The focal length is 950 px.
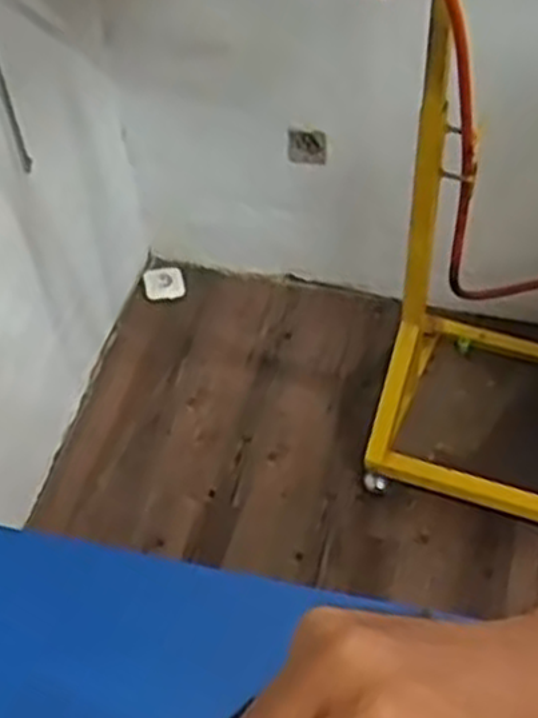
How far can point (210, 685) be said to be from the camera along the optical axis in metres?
0.728

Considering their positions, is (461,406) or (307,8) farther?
(461,406)

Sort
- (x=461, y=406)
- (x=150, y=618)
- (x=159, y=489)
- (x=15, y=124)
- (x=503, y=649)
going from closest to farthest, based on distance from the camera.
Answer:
(x=503, y=649) → (x=150, y=618) → (x=15, y=124) → (x=159, y=489) → (x=461, y=406)

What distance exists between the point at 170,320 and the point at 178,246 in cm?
19.9

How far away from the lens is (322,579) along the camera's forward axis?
167.9 cm

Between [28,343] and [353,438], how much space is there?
623mm

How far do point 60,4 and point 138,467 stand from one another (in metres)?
0.825

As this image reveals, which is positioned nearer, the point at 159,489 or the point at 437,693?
the point at 437,693

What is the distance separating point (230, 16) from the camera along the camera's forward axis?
5.746 feet

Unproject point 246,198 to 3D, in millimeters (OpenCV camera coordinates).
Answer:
(-44, -331, 2085)

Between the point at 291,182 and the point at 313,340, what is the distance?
1.067 ft

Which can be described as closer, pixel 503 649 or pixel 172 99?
pixel 503 649

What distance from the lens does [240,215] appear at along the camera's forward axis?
2120 mm

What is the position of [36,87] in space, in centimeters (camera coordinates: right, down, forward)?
(-36.6, -42.4, 162.4)

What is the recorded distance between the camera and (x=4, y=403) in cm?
161.8

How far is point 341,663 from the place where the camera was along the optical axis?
248 millimetres

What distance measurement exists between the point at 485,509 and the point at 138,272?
962mm

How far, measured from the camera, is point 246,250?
2183 millimetres

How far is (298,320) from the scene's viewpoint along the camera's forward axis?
2.084 meters

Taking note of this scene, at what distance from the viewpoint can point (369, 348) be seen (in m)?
2.016

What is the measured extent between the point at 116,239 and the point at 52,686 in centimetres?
144.0

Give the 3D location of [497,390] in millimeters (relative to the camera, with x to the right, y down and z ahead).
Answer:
(474, 67, 1960)

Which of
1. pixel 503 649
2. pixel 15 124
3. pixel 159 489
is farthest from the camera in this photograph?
pixel 159 489
